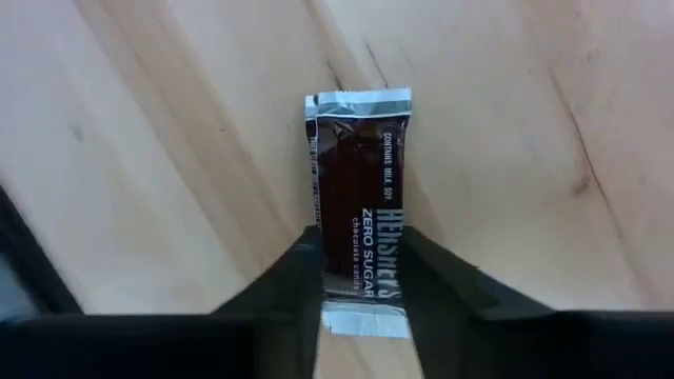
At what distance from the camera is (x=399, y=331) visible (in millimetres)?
111

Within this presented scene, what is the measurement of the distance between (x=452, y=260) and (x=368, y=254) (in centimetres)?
3.2

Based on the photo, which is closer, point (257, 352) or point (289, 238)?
point (257, 352)

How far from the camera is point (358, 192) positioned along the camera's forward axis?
10.2 cm

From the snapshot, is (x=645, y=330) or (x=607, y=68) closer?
(x=645, y=330)

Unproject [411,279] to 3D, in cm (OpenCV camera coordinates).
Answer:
(2.0, 2.4, 8.9)

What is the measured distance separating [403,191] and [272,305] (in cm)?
5.5

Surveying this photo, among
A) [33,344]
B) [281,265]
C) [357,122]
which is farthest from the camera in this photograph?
[357,122]

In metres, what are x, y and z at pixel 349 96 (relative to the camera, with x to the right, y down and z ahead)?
(0.004, -0.026, 0.097)

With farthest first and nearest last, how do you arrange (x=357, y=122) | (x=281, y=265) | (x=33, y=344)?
(x=357, y=122), (x=281, y=265), (x=33, y=344)

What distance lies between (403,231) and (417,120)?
0.105 feet

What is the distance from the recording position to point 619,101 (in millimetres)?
85

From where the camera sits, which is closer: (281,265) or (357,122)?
(281,265)

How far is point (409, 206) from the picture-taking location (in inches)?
3.96

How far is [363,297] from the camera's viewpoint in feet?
0.360

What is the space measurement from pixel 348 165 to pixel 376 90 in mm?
23

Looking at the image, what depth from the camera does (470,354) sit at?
0.201ft

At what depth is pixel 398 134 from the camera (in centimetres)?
9.7

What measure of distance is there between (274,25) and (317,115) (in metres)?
0.027

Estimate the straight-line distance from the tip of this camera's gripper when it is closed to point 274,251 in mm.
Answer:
30

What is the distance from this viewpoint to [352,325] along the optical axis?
0.112m

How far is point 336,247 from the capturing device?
107 mm

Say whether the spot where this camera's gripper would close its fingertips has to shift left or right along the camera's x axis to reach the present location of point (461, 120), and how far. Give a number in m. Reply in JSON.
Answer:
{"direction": "right", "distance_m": 0.023}

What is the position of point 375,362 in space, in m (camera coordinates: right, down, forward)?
(0.013, 0.058, 0.113)

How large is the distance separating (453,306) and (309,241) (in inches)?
1.59

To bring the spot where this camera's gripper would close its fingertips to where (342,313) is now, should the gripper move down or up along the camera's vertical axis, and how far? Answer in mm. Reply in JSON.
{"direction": "down", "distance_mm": 22}

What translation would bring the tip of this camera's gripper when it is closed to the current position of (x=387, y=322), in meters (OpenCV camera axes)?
(0.006, 0.025, 0.002)
